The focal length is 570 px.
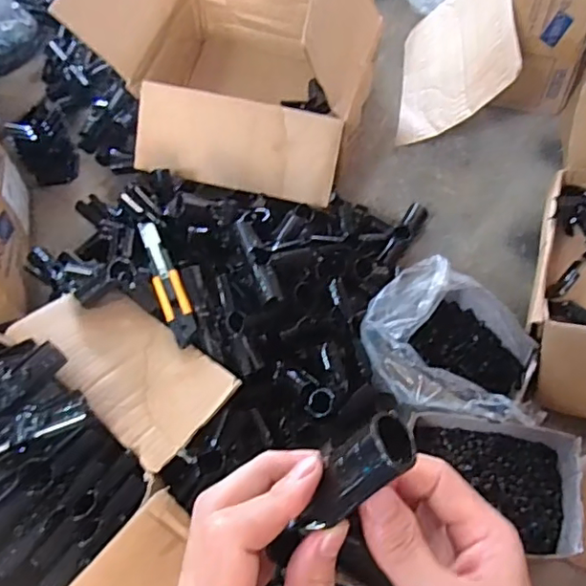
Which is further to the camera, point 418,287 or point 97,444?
point 418,287

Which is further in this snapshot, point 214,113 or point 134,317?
point 214,113

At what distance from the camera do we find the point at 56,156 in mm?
1016

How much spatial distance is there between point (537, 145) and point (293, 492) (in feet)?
3.18

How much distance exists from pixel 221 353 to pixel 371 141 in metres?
0.53

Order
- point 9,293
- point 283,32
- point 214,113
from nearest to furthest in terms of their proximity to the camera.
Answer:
point 9,293 < point 214,113 < point 283,32

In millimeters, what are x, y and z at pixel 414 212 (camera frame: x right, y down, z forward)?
(204, -131, 929)

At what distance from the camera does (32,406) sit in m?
0.64

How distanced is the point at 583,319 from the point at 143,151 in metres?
0.68

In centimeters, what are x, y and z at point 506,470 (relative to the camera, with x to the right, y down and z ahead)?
(26.7, 22.2, 67.3)

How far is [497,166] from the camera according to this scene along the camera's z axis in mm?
983

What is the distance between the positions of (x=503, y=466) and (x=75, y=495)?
48.7 centimetres

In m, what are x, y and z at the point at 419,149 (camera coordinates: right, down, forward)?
(0.232, -0.257, 1.021)

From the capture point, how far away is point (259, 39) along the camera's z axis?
3.625ft

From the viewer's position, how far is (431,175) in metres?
0.98

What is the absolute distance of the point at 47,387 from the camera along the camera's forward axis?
2.153ft

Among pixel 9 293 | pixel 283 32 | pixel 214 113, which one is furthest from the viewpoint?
pixel 283 32

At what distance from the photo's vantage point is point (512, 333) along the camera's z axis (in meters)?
0.78

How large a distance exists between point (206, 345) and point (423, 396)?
0.908 ft

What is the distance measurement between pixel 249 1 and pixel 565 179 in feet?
2.12

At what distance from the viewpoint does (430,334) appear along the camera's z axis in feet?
2.56

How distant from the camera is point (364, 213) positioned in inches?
36.33
